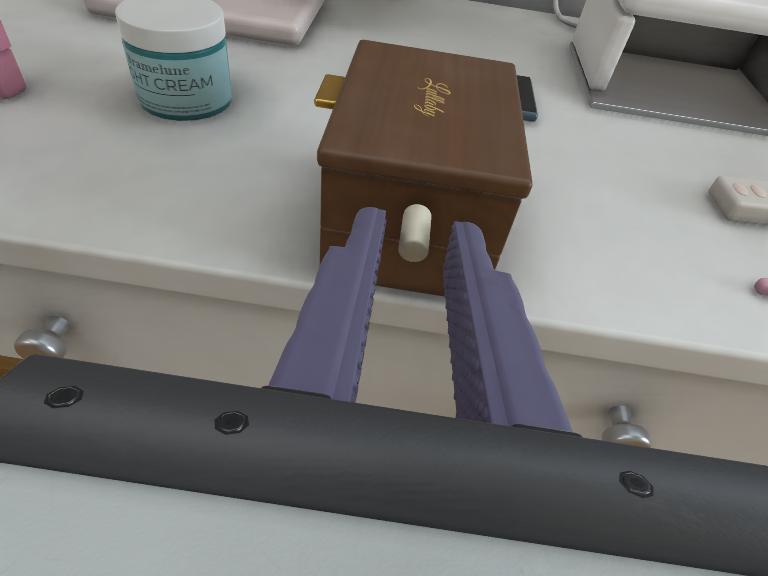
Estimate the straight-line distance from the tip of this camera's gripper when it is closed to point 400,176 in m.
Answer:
0.032

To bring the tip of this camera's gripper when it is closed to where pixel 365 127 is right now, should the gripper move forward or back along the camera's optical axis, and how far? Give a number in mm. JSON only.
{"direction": "forward", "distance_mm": 22}

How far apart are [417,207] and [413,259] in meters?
0.023

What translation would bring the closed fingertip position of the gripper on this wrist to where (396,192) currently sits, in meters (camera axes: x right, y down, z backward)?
(-0.007, -0.024, -0.020)

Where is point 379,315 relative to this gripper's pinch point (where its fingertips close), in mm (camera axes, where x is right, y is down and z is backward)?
(-15, 34, -72)

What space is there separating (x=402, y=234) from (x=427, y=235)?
0.010 meters

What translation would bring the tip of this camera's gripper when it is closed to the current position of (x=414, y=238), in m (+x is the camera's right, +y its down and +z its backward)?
(-0.001, -0.001, 0.010)

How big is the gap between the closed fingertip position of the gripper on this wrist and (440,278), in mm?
60

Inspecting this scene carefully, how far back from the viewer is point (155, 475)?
6.3 centimetres

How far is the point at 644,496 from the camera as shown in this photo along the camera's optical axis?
0.071 metres

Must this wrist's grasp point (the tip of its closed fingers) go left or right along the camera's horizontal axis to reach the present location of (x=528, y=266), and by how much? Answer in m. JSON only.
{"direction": "right", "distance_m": 0.072}

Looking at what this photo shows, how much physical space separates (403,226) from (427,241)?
0.51 inches

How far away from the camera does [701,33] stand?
50.7 centimetres

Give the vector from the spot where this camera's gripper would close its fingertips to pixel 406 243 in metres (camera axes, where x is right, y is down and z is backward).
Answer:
(-0.004, 0.001, 0.010)

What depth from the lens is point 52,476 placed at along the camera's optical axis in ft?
0.197

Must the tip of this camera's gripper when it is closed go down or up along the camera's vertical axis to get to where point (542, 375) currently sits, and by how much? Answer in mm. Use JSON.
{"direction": "down", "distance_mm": 38}

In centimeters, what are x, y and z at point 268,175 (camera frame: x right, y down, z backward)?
(-7.5, -7.3, -33.0)

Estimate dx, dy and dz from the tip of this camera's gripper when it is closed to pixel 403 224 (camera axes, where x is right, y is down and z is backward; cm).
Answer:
(-0.5, -0.7, 0.0)

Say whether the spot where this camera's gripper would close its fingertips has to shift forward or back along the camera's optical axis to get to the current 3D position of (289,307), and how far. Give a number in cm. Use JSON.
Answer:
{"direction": "forward", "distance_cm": 7.6}

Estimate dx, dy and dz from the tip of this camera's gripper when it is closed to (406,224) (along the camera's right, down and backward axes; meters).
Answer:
(-0.004, -0.007, 0.002)
